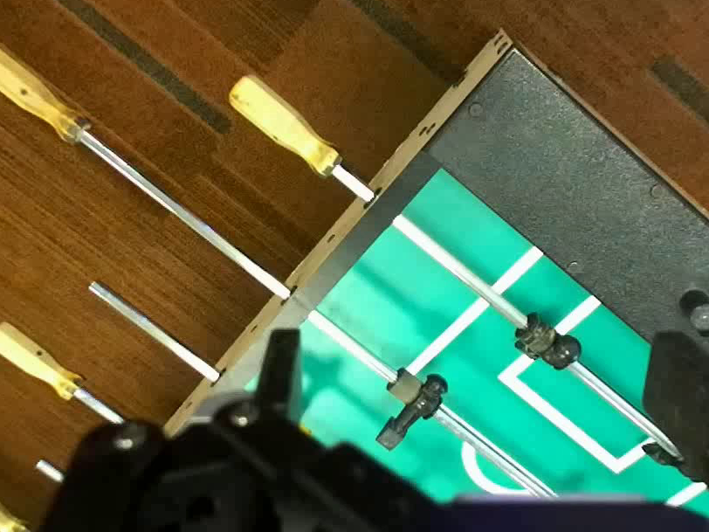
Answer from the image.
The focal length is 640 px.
Tell me the distance from the viewpoint to the point at column 399, row 304. Answer in a sentence.
Answer:
The point at column 399, row 304 sits 76.3 centimeters from the camera.
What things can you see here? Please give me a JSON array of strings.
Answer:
["foosball table", "metal rods", "yellowish handles", "black player figures", "brown striped floor", "black gripper parts"]
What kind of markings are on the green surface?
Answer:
It has white straight and curved lines, like those on a soccer field.
Give the depth of the short wooden handle seen at column 283, row 127 relative to the camera. Answer in a sentence.
Answer:
The camera is separated from the short wooden handle seen at column 283, row 127 by 62.8 centimeters.
depth of the point at column 147, row 240 relative to the point at column 72, row 514, how much more
Answer in a sentence.
Answer:
The point at column 147, row 240 is farther from the camera than the point at column 72, row 514 by 159.1 centimeters.
Camera distance of the point at column 479, row 517? Answer in a sentence.
Answer:
The point at column 479, row 517 lies at roughly 8.7 centimeters from the camera.
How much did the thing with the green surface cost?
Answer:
I can't tell its price from the photo.
